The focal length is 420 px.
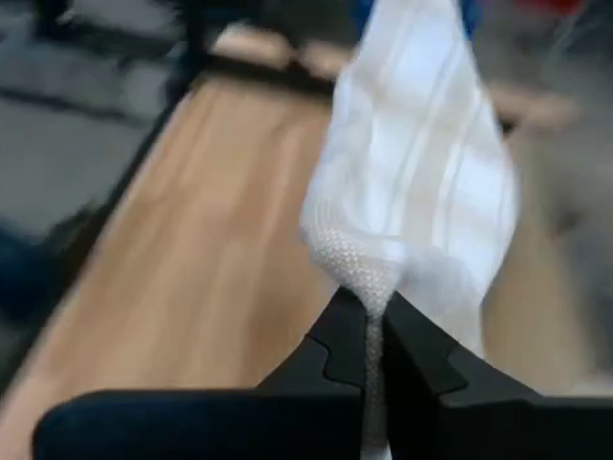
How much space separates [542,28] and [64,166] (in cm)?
367.3

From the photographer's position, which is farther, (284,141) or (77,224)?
(284,141)

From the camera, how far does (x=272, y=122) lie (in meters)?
0.70

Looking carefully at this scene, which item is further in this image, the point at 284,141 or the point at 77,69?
the point at 77,69

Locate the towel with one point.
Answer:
(413,180)

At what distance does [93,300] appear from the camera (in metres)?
0.45

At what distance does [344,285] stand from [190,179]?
1.720 ft

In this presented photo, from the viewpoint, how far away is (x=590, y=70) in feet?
10.02

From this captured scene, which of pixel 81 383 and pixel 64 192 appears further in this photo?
pixel 64 192

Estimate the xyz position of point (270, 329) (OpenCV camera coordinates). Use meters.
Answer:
(-0.040, 0.110, 0.462)

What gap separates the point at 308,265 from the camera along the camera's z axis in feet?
1.73

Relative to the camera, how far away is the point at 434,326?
3.13 inches

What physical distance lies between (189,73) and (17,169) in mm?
1165

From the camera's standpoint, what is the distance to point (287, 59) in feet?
2.59

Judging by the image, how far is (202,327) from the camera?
17.76 inches

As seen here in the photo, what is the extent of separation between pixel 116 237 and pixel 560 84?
3.23 metres

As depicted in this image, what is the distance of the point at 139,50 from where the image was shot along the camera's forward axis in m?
0.73

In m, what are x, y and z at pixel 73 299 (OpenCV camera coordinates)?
(-0.247, 0.074, 0.450)
